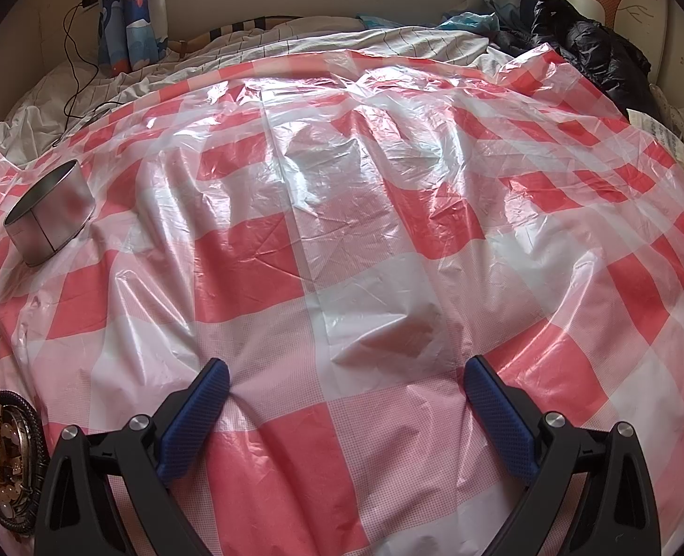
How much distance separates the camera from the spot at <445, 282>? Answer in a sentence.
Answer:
Its depth is about 12.1 cm.
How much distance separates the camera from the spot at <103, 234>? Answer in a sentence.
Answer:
Its depth is about 15.0 cm.
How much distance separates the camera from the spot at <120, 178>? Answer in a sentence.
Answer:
Its depth is about 19.1 cm.
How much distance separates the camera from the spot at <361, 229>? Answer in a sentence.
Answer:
Its depth is about 14.1 cm.
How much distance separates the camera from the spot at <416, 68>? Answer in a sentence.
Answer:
Its depth is about 40.7 cm.
